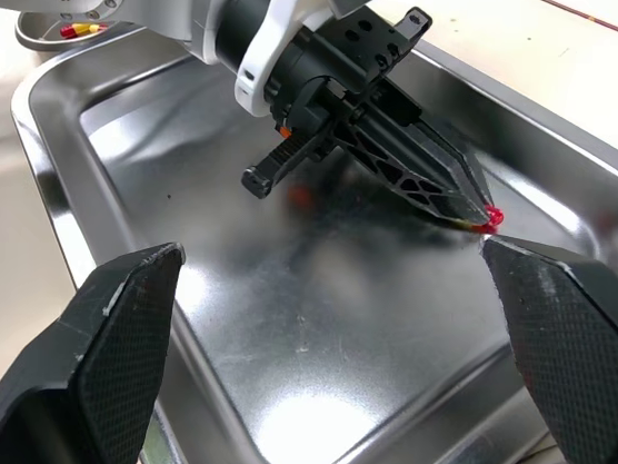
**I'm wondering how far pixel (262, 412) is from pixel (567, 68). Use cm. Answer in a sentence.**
The estimated distance from pixel (262, 412) to pixel (567, 68) is 24.6 cm.

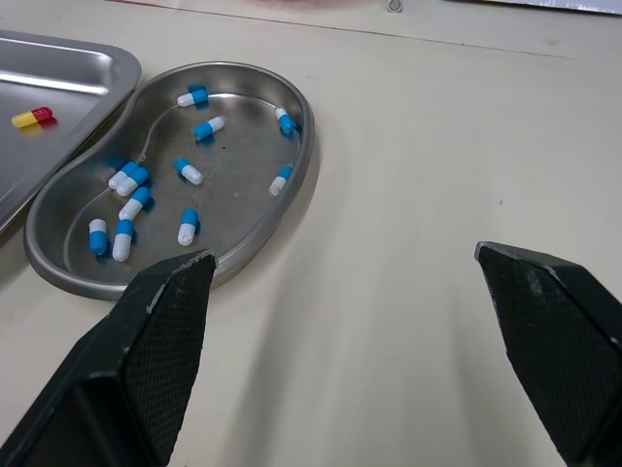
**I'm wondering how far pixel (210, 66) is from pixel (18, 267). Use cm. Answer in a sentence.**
The estimated distance from pixel (210, 66) to pixel (18, 267) is 16.3 cm.

